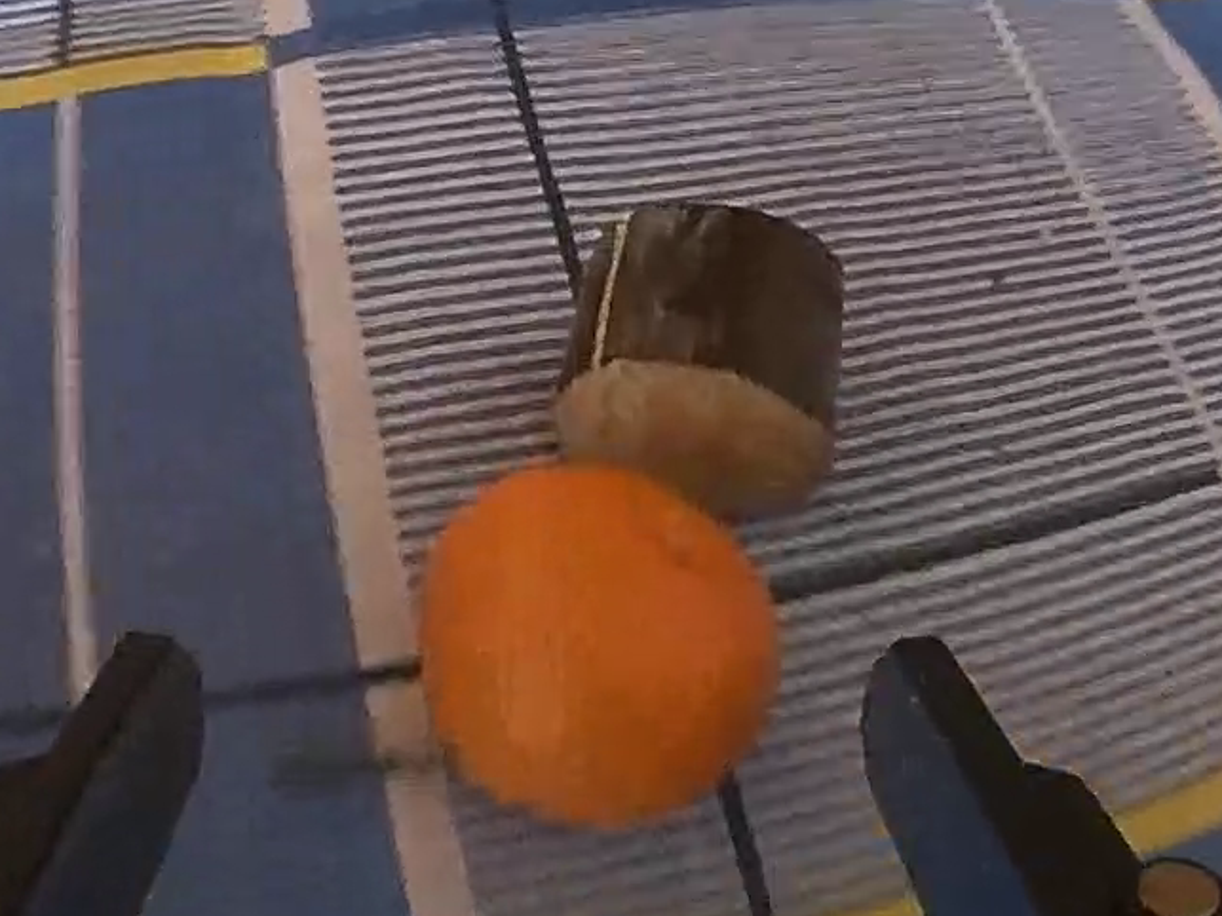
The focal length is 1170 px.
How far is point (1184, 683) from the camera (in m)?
0.142
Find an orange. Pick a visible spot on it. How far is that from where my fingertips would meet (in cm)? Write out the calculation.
Where the fingertips would meet: pixel (524, 642), depth ≈ 13.1 cm
Orange: pixel (595, 622), depth ≈ 11.2 cm
Ahead = object depth - fingertip depth = 11.2 - 13.1 = -1.9 cm
Right of the fingertips ≈ 0.7 cm
Down from the fingertips ≈ -0.7 cm
Straight-line distance = √(ahead² + right² + down²) = √((-1.9)² + 0.7² + (-0.7)²) = 2.1 cm
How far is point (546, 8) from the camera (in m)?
0.200
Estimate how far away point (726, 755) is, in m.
0.118
